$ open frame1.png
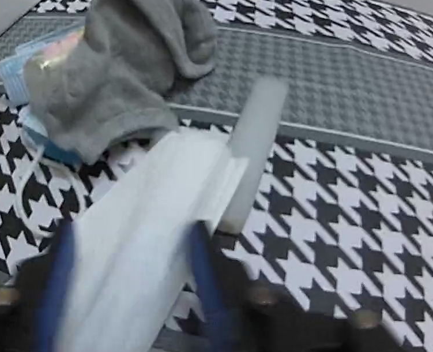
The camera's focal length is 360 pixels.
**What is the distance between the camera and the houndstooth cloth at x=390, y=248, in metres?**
0.159

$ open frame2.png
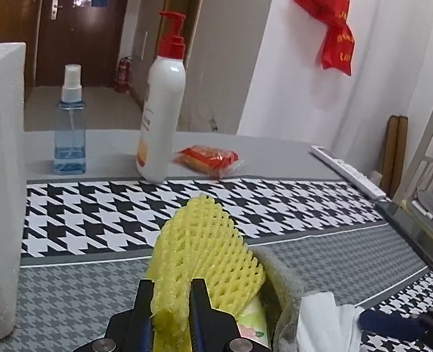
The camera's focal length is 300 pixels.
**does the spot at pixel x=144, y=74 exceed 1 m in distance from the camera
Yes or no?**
yes

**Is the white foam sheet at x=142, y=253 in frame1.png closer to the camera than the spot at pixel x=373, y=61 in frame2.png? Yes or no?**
yes

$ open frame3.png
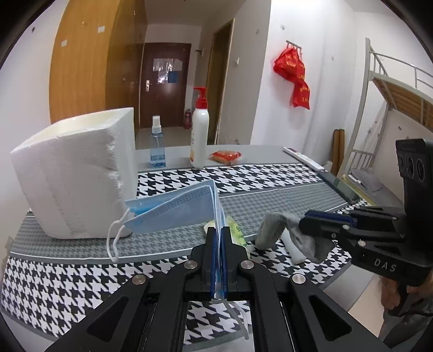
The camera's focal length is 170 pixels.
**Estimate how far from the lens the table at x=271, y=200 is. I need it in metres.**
0.336

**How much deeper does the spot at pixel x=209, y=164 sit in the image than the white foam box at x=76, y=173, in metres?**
0.308

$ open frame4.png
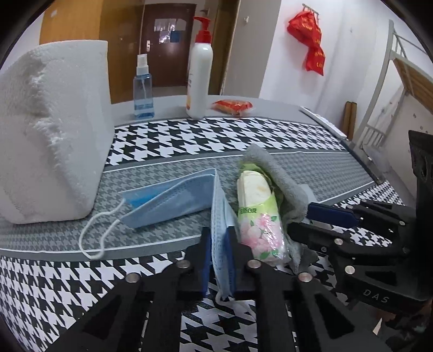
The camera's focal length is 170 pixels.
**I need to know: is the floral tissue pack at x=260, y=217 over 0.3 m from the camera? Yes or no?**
no

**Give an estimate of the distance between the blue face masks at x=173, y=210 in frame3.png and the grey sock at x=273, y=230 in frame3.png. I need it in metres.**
0.130

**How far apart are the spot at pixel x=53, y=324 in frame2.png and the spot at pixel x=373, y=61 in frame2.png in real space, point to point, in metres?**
2.088

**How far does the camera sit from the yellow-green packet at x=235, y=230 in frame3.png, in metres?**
0.234

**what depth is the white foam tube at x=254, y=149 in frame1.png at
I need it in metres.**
0.179

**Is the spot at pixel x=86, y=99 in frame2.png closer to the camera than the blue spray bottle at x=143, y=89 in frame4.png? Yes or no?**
no

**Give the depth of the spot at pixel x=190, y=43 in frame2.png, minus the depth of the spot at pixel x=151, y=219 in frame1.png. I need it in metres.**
1.892

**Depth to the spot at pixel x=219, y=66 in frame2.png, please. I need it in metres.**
1.659

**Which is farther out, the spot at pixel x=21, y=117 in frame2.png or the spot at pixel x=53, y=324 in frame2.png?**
spot at pixel x=21, y=117 in frame2.png

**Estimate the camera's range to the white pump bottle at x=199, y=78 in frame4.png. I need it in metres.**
0.236

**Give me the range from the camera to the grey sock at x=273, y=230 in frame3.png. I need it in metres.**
0.199

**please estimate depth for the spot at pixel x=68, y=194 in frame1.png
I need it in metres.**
0.165

